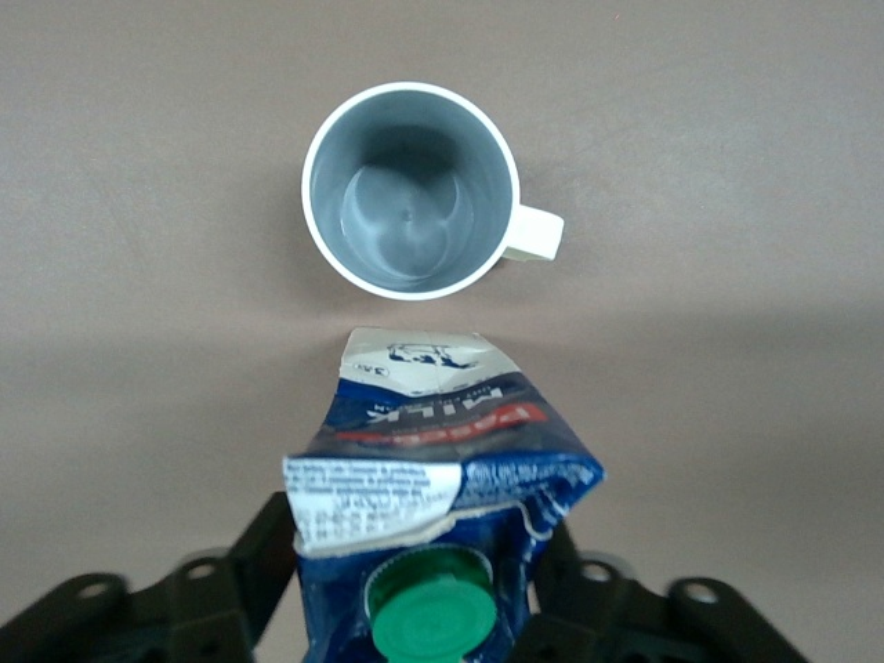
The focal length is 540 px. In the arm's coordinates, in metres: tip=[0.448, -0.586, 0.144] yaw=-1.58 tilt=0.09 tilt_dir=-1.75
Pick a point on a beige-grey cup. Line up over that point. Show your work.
Beige-grey cup: at (410, 189)
Where the gripper would land: (412, 539)
Error right in the image: about 0.007 m
Error up in the image: about 0.128 m
Image right, in the arm's axes = (cos(yaw), sin(yaw)) = (cos(-1.58), sin(-1.58)) = (-0.009, -1.000)
Image up, in the arm's axes = (-sin(yaw), cos(yaw)) = (1.000, -0.009)
Move = error right * image right + error up * image up = 0.007 * (-0.009, -1.000) + 0.128 * (1.000, -0.009) = (0.128, -0.008) m
Target = tip + move = (0.448, -0.586) + (0.128, -0.008) = (0.576, -0.594) m
Length of the move = sqrt(0.128^2 + (-0.008)^2) = 0.128 m
Lined up before the move (within 0.02 m)? 0.128 >= 0.02, so no
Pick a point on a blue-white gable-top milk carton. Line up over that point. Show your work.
Blue-white gable-top milk carton: at (430, 484)
Where the gripper would land: (412, 539)
Error right in the image: about 0.004 m
Error up in the image: about 0.036 m
Image right, in the arm's axes = (cos(yaw), sin(yaw)) = (cos(-1.58), sin(-1.58)) = (-0.009, -1.000)
Image up, in the arm's axes = (-sin(yaw), cos(yaw)) = (1.000, -0.009)
Move = error right * image right + error up * image up = 0.004 * (-0.009, -1.000) + 0.036 * (1.000, -0.009) = (0.036, -0.004) m
Target = tip + move = (0.448, -0.586) + (0.036, -0.004) = (0.484, -0.590) m
Length of the move = sqrt(0.036^2 + (-0.004)^2) = 0.036 m
Lined up before the move (within 0.02 m)? 0.036 >= 0.02, so no
